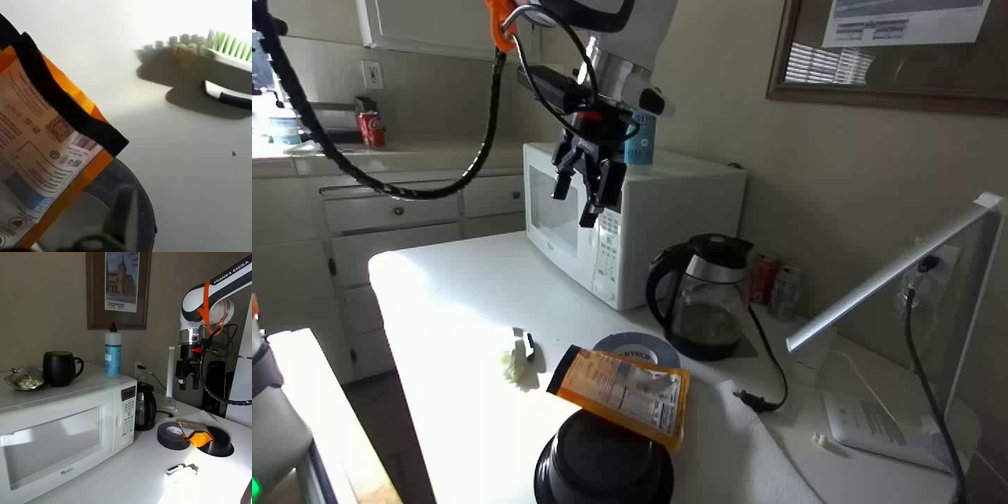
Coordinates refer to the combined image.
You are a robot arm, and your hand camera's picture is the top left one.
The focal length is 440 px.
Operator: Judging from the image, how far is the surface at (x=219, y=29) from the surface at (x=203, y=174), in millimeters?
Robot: Approx. 150 millimeters.
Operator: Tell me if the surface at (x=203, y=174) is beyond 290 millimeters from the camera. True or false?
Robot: True.
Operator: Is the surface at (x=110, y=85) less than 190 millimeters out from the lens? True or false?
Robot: False.
